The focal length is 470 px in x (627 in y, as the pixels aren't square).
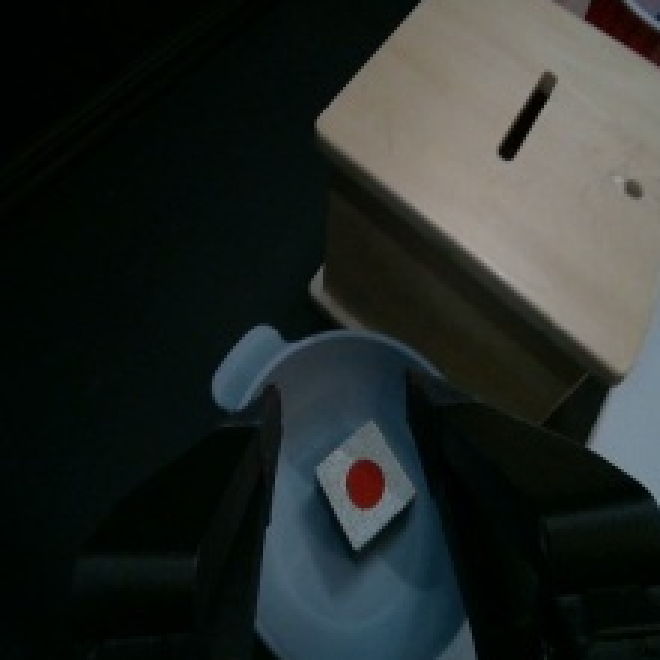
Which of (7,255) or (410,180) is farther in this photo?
(7,255)

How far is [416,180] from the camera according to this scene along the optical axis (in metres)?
0.19

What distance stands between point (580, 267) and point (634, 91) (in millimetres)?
94

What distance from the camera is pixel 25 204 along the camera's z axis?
309 millimetres

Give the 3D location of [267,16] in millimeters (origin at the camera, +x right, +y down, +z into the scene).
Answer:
(-52, -195, 386)

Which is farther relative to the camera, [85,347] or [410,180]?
[85,347]

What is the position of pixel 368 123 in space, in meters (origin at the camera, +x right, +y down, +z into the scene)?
(0.017, -0.067, 0.203)

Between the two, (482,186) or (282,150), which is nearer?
(482,186)

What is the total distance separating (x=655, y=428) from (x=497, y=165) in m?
0.17

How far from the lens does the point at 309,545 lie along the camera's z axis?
0.24 metres

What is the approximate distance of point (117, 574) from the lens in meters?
0.07

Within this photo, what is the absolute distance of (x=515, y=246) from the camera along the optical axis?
18.5 cm

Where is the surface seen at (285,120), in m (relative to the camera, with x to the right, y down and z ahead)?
(-0.033, -0.116, 0.346)

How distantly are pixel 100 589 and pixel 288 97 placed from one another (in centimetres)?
32.8

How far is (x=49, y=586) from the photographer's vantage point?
9.13 inches

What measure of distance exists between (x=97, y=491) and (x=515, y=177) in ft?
0.78

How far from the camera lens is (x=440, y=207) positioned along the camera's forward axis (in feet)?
0.62

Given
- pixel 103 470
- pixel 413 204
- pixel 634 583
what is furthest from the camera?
pixel 103 470

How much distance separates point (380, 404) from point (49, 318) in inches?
7.93

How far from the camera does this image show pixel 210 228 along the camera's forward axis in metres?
0.31

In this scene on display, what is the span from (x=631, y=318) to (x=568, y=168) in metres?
0.06

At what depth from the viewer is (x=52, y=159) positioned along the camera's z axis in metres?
0.32

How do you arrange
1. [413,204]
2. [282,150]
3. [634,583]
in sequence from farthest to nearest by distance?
[282,150]
[413,204]
[634,583]
